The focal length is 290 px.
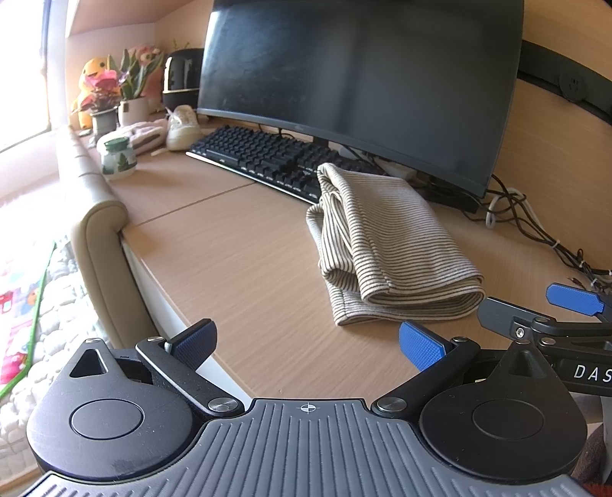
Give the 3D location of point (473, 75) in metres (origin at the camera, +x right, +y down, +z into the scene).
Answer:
(0.232, -0.239, 0.289)

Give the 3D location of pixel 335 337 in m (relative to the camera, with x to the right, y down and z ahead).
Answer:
(0.028, 0.081, 0.255)

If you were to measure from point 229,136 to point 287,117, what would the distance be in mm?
156

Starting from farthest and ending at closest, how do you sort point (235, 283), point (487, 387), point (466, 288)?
point (235, 283)
point (466, 288)
point (487, 387)

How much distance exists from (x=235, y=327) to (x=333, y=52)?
0.456 metres

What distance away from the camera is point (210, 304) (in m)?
0.275

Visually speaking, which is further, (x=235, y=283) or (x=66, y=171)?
(x=66, y=171)

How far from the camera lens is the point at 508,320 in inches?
5.07

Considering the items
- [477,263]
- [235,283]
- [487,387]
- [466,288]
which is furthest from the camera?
[477,263]

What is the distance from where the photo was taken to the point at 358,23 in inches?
14.16

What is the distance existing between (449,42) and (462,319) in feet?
1.227

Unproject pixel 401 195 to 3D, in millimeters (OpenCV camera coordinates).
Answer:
(123, -69, 350)

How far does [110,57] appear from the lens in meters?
0.707

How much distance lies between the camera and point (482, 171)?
33.2 centimetres

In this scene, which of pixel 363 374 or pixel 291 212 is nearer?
pixel 363 374

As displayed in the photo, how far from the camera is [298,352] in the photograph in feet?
0.782

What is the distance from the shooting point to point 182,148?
0.632 metres

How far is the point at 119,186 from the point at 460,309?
23.96 inches

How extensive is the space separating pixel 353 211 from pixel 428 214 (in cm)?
10.6

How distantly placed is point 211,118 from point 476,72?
677 millimetres

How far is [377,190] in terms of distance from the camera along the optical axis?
13.87 inches

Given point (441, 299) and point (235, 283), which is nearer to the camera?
point (441, 299)

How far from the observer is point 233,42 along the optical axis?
0.540 meters
